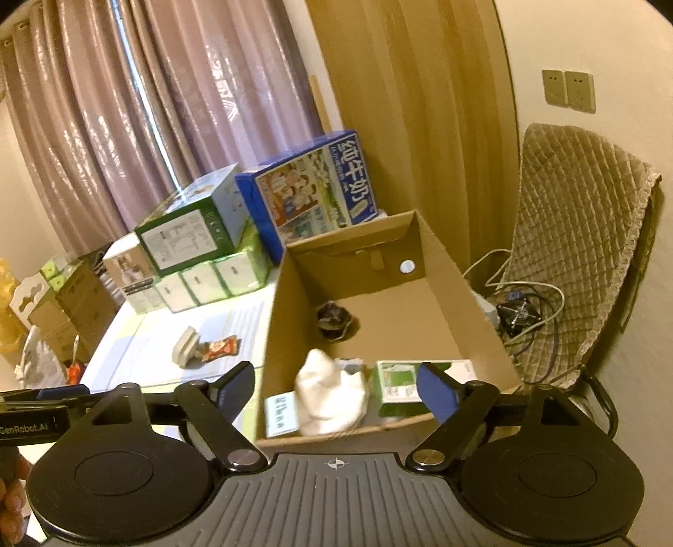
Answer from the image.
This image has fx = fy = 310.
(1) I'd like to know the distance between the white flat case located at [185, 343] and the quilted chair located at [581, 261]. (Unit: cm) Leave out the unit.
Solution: 82.0
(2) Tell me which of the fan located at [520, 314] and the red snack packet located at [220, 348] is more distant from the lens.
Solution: fan
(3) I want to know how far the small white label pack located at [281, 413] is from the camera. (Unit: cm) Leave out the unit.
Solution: 24.3
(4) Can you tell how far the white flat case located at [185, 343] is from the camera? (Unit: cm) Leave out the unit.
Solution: 49.0
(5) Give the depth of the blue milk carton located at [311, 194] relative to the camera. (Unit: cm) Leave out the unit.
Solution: 63.7
